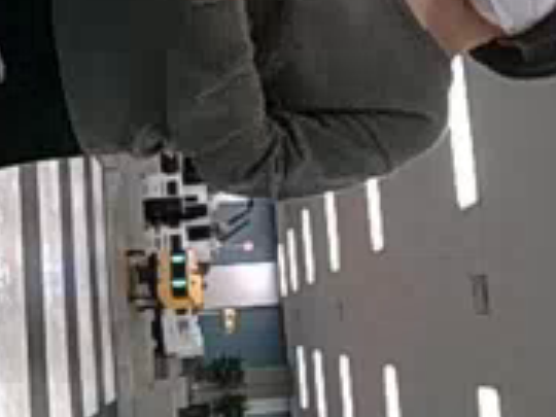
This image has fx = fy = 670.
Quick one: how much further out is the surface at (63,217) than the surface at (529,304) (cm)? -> 97 centimeters
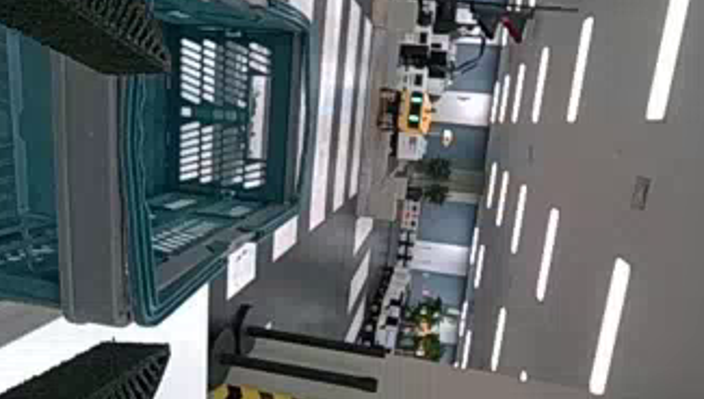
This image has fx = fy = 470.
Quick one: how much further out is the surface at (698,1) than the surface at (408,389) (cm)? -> 57 centimeters
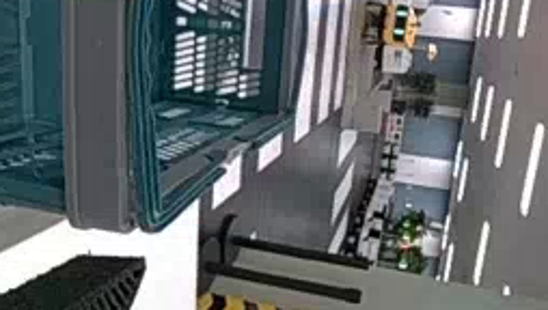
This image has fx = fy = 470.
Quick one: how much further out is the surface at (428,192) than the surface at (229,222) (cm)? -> 836 centimeters
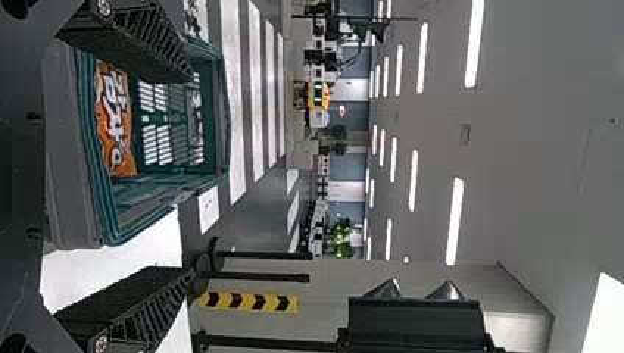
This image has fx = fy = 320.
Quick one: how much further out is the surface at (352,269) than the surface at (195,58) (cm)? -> 256 centimeters
